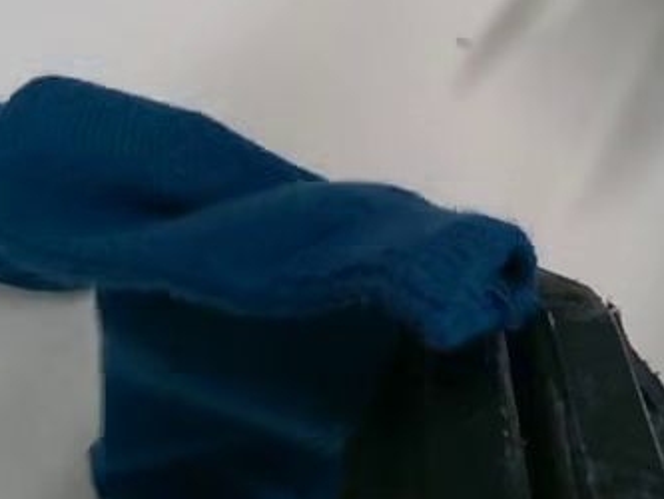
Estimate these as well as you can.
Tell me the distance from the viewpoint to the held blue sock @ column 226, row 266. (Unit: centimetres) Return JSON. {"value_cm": 7.9}
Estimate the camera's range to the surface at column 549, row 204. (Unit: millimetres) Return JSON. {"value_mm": 307}
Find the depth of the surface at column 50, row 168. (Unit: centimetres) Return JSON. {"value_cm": 10.3}
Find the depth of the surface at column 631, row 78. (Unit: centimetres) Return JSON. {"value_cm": 34.9}
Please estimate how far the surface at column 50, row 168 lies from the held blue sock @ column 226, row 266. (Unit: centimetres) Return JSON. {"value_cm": 3.6}
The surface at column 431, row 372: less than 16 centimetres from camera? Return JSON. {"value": true}
